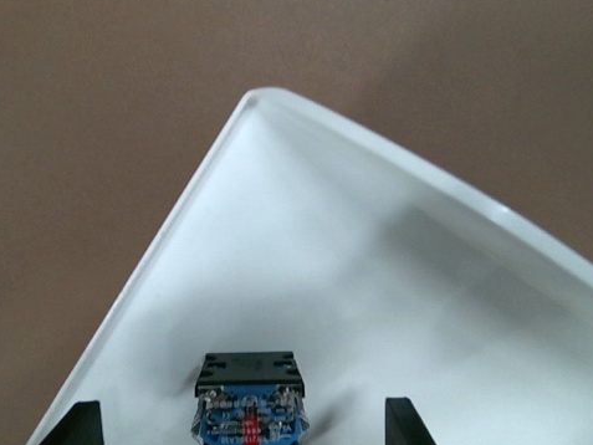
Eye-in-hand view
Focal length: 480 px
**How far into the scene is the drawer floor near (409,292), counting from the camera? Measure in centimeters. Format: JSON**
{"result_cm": 18.2}

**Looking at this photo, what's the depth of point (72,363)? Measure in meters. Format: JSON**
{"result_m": 0.314}

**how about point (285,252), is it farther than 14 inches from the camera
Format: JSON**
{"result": false}

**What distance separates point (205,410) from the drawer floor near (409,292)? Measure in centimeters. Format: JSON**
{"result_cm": 8.5}

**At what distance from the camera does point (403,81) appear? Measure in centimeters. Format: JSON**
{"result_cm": 31.3}

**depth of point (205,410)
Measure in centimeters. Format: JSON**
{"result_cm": 15.4}

